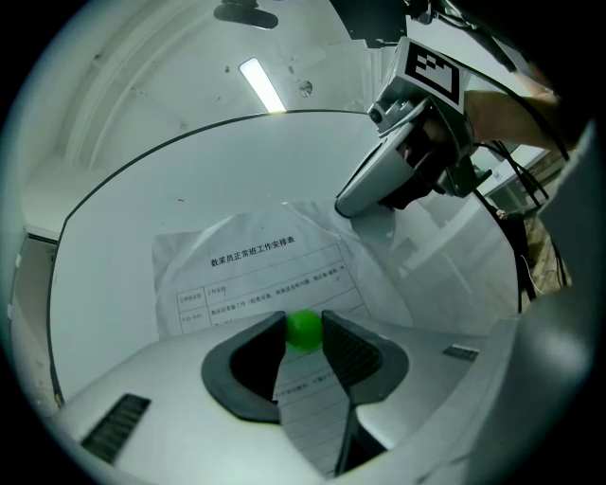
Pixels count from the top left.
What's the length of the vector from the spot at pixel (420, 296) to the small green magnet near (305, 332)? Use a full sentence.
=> distance from the spot at pixel (420, 296) to the small green magnet near (305, 332) is roughly 12.4 cm
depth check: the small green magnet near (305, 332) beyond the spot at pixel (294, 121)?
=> No
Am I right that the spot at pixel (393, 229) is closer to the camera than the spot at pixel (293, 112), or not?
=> Yes
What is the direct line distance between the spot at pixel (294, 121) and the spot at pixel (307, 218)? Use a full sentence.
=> The distance from the spot at pixel (294, 121) to the spot at pixel (307, 218) is 33.3 cm.
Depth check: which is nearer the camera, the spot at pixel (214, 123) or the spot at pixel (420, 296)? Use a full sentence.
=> Of the spot at pixel (214, 123) and the spot at pixel (420, 296), nearest the camera position is the spot at pixel (420, 296).
